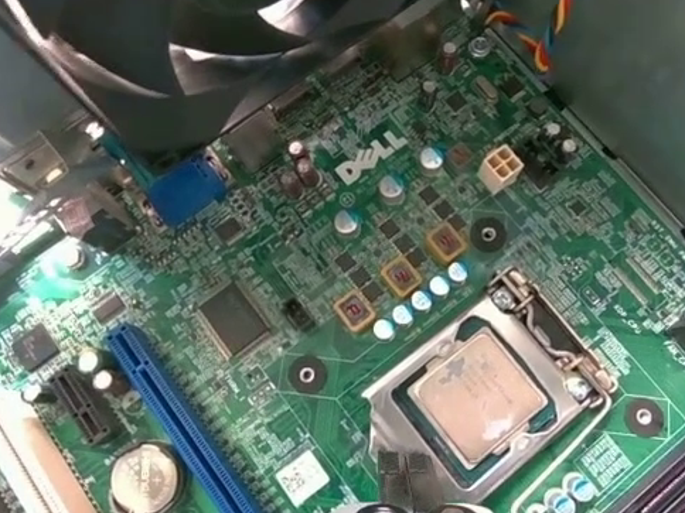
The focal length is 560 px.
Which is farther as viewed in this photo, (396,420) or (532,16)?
(532,16)

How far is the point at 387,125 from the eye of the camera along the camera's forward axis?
190 millimetres

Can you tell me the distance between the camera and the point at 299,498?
16.4cm

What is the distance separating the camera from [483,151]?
0.186 m

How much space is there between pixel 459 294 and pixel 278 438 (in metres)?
0.070

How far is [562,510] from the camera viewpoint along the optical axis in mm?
157

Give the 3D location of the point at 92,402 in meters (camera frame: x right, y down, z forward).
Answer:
(-0.072, 0.042, 0.165)

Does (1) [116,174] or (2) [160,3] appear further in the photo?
(1) [116,174]

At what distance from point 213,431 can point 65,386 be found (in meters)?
0.044

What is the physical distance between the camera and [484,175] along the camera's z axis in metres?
0.179

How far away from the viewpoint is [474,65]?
0.635 ft

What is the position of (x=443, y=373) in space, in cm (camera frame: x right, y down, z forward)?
(3.0, 3.5, 16.3)

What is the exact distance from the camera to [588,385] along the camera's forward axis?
164 mm

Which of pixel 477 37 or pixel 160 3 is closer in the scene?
pixel 160 3

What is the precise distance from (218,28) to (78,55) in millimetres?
32

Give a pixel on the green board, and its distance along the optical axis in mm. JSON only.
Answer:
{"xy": [265, 380], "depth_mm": 173}

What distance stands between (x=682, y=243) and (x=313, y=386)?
128mm

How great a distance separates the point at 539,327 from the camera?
0.558ft

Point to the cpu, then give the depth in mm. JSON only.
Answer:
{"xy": [480, 394], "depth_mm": 161}
